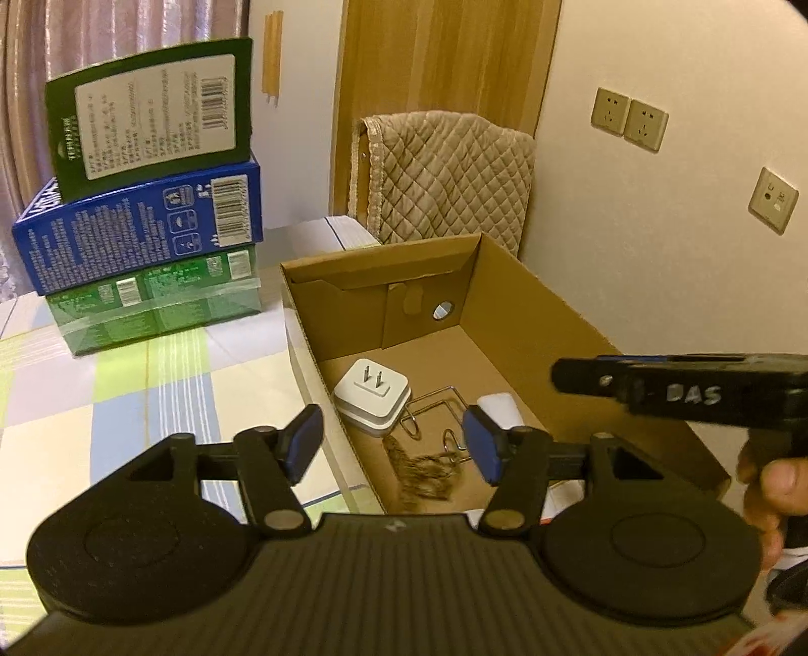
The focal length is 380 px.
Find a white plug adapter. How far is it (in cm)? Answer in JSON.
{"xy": [371, 395], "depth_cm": 33.3}
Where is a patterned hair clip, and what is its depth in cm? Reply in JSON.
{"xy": [422, 472], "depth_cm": 30.9}
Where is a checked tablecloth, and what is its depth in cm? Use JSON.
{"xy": [127, 394], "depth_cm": 32.0}
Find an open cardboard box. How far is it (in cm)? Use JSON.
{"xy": [531, 303], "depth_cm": 34.0}
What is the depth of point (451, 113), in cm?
60.0
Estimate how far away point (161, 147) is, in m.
0.268
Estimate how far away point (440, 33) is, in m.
0.512
